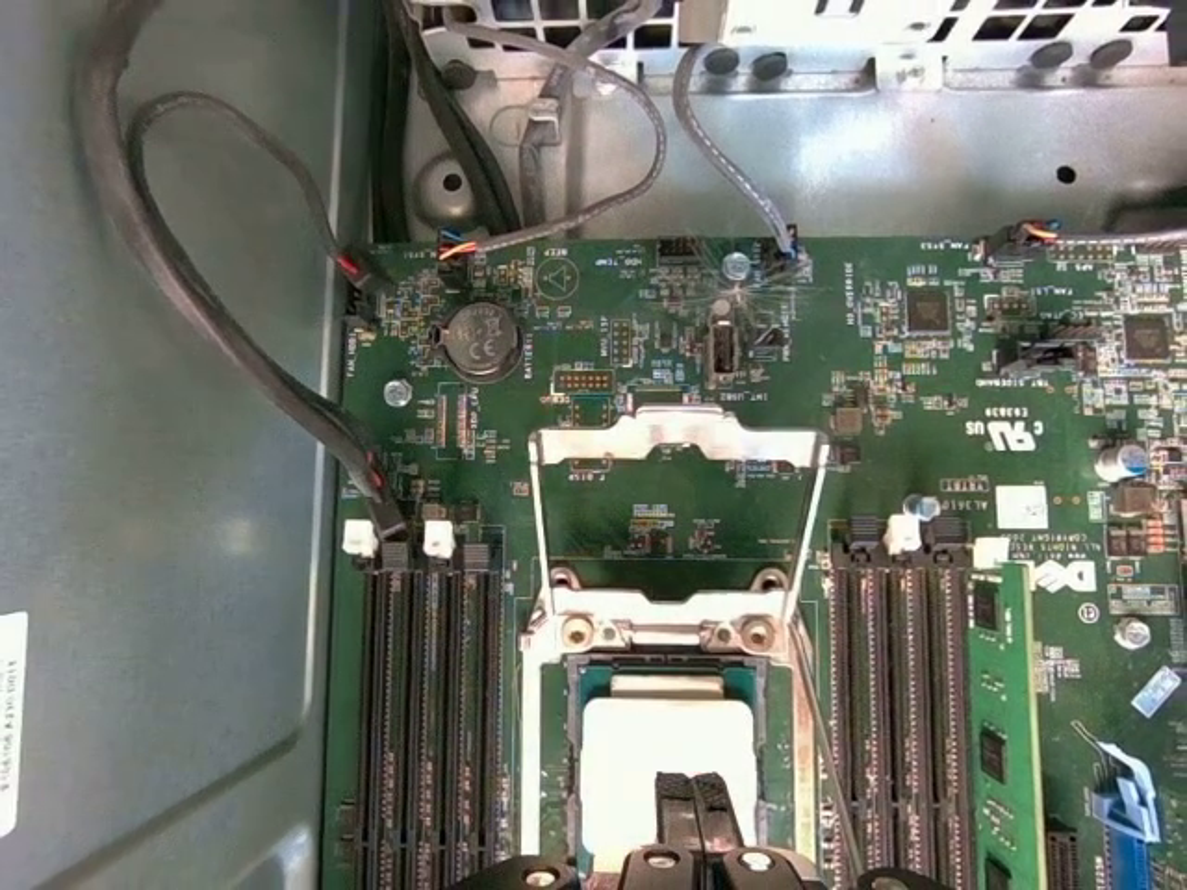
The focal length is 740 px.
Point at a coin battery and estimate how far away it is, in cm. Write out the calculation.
Position in the image: (485, 338)
Opposite edges: (454, 312), (511, 369)
Size in pixels = sqrt((511 - 454)**2 + (369 - 312)**2) = 81 px
Actual size ~ 2.2 cm
Distance from the camera = focal length * actual size / size in pixels = 740 * 2.2 / 81 = 20.1 cm
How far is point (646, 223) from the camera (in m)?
0.223
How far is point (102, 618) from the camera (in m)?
0.118
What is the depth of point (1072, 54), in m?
0.220
